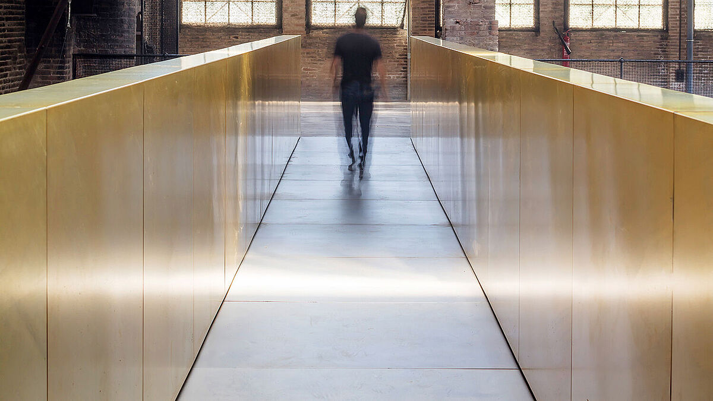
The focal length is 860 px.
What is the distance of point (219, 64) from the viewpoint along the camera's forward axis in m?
4.27

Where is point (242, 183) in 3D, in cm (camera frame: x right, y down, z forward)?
(-72, -11, 541)

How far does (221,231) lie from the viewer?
14.9 feet

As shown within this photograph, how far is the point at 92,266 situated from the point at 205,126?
184cm

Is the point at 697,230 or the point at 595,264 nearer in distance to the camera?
the point at 697,230

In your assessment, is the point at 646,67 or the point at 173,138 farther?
the point at 646,67

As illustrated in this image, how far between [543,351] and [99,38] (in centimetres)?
1237

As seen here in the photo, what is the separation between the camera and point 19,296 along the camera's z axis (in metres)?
1.61

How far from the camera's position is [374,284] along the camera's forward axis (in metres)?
5.04

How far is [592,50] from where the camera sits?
21.9 meters

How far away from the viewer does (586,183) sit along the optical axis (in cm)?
258

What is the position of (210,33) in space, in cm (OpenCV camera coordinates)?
(-353, -403, 2066)

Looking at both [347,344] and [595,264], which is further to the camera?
[347,344]

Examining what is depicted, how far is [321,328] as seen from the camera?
4.27 meters

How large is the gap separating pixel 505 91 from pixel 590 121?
157 centimetres

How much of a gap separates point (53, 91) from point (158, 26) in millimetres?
15148

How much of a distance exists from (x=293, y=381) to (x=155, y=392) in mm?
800

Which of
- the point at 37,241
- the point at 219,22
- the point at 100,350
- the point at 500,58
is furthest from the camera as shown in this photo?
the point at 219,22

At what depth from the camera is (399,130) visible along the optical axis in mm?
12594

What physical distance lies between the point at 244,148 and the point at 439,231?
5.83 ft

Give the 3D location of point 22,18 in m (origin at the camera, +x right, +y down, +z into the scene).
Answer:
(-4.92, -2.68, 12.63)

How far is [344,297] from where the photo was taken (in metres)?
4.80

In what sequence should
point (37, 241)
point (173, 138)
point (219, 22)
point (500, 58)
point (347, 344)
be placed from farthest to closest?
point (219, 22) > point (500, 58) > point (347, 344) > point (173, 138) > point (37, 241)
